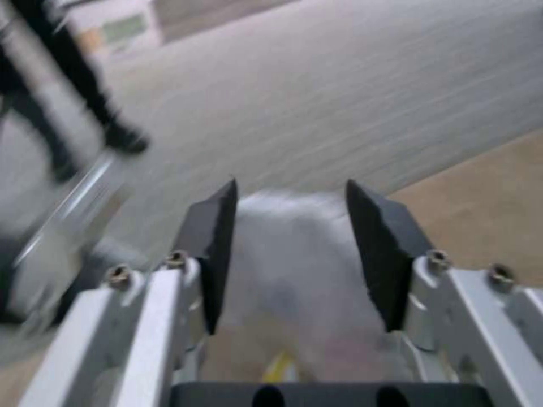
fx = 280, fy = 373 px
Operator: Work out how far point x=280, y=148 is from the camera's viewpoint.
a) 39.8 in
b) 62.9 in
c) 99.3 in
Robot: a
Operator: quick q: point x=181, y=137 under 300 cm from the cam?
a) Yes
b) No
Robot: a
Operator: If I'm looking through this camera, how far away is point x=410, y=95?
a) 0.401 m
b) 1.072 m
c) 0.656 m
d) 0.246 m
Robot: b
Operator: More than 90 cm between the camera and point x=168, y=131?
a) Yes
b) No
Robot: a
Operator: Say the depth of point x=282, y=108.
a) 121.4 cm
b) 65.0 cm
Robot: a
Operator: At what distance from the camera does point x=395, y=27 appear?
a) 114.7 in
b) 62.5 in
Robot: b
